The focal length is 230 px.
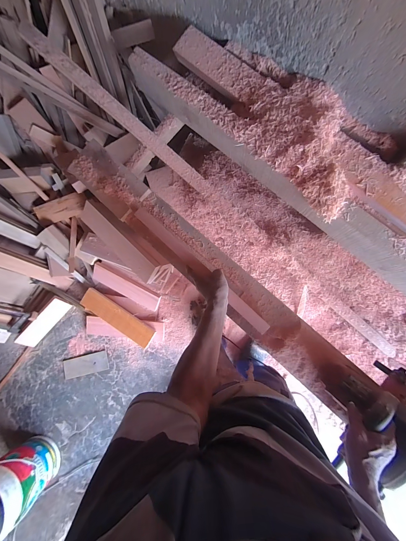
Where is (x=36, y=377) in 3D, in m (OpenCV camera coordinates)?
(-0.996, 0.643, 1.387)

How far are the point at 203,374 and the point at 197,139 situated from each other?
118.9 cm

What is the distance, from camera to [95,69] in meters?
1.01

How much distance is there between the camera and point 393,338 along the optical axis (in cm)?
122.2

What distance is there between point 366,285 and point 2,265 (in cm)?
187.5

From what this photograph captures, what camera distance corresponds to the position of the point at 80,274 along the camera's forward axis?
1414 mm

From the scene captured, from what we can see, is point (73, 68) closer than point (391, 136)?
No

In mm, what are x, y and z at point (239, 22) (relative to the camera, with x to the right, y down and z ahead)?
(113, -774, 721)

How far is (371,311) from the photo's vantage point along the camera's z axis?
48.20 inches

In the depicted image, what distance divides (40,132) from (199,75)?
0.97 m

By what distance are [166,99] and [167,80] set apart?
0.238 ft

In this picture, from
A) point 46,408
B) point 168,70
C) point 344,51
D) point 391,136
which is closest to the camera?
point 344,51

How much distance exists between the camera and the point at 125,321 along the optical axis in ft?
4.29

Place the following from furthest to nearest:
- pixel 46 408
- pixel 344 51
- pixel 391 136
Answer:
pixel 46 408
pixel 391 136
pixel 344 51

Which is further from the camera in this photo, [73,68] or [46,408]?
[46,408]

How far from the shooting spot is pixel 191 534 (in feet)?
0.54

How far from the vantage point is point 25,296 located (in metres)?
1.36

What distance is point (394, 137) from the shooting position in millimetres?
673

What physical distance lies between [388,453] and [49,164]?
5.574ft

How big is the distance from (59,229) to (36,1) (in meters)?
1.02

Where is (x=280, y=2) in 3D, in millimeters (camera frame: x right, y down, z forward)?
(203, -700, 604)

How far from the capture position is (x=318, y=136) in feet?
2.14
